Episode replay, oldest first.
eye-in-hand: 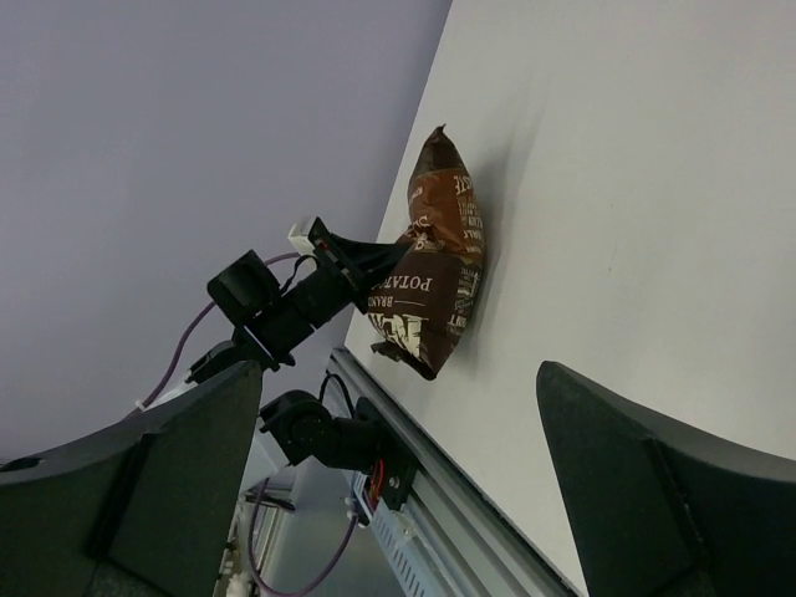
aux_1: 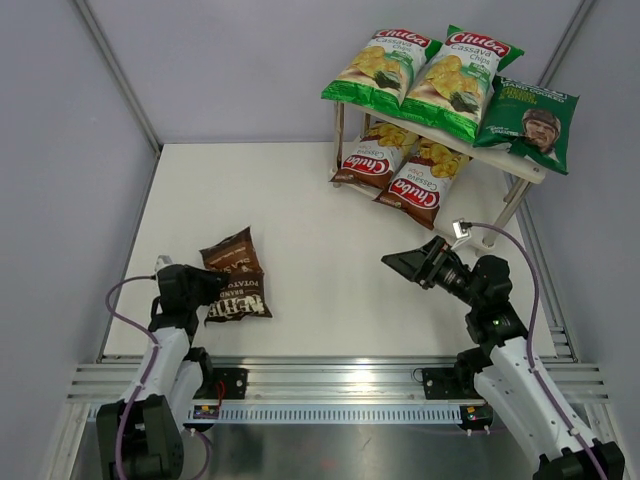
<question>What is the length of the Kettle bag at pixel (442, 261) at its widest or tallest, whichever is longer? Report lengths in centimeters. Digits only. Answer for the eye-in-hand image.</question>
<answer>21.5</answer>
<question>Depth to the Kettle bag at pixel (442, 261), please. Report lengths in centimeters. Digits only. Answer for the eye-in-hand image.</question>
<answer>49.1</answer>
